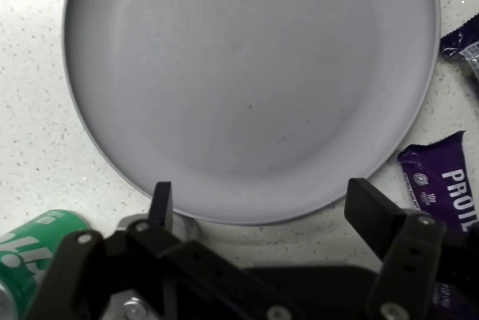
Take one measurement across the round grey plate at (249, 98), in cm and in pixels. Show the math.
Actual size ≈ 24.9 cm
Edges: (78, 112), (417, 112)
Apparent size = 417 - 78 = 339 px
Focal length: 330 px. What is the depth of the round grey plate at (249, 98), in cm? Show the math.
Depth = focal length * actual size / apparent size = 330 * 24.9 / 339 = 24.2 cm
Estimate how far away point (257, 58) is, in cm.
24.3
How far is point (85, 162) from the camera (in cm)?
27.0
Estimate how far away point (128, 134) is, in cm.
25.8
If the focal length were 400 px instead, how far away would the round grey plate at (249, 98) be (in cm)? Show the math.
Depth = focal length * actual size / apparent size = 400 * 24.9 / 339 = 29.4 cm
